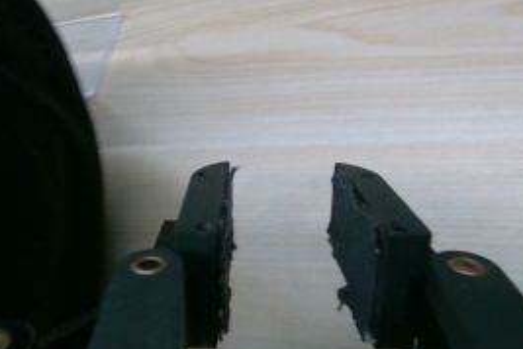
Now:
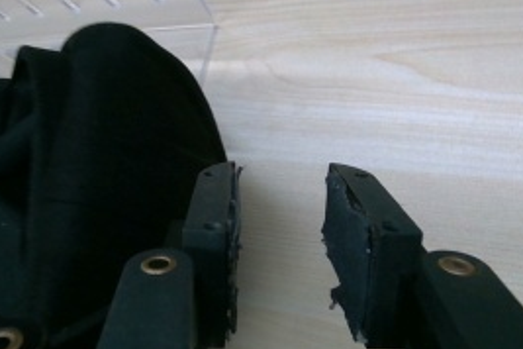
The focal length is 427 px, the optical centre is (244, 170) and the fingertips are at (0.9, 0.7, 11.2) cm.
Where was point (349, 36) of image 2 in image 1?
[270, 9]
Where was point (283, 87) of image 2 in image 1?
[195, 69]
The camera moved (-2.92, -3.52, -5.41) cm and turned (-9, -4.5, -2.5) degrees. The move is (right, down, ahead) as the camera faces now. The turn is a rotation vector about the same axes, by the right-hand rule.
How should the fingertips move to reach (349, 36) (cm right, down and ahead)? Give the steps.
In image 1: (270, 9)
Lens distortion: small
With the camera's turn undone = (270, 9) rotated by (9, 4.5, 2.5) degrees = (316, -73)
Shift in y = -73 − 36 = -109 px
Pixels from centre = -73 − 170 = -243 px
Depth = (focal length × move down − pixels from centre × move ahead) / shift = (427 × (-3.52) − (-243) × (-5.41)) / (-109) = (-1503.04 − 1314.63) / (-109) = -2817.67 / (-109) = 25.9 cm
Right of the camera = (x − centre x) × depth / focal length = (349 − 244) × 25.9 / 427 = 6.4 cm
Down from the camera = (y − centre y) × depth / focal length = (36 − 170) × 25.9 / 427 = -8.1 cm
From the fingertips = (right, down, depth) − fingertips = (6.4, -8.1, 25.9) − (0.9, 0.7, 11.2) = (5.5, -8.8, 14.7) cm
Between the fingers? no
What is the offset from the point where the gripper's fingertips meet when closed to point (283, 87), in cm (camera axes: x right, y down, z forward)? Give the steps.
In image 1: (195, 69)
Lens distortion: small
With the camera's turn undone = (195, 69) rotated by (9, 4.5, 2.5) degrees = (233, -6)
Shift in y = -6 − 87 = -93 px
Pixels from centre = -6 − 170 = -176 px
Depth = (focal length × move down − pixels from centre × move ahead) / shift = (427 × (-3.52) − (-176) × (-5.41)) / (-93) = (-1503.04 − 952.16) / (-93) = -2455.2 / (-93) = 26.4 cm
Right of the camera = (x − centre x) × depth / focal length = (283 − 244) × 26.4 / 427 = 2.4 cm
Down from the camera = (y − centre y) × depth / focal length = (87 − 170) × 26.4 / 427 = -5.1 cm
From the fingertips = (right, down, depth) − fingertips = (2.4, -5.1, 26.4) − (0.9, 0.7, 11.2) = (1.5, -5.8, 15.2) cm
Between the fingers? no
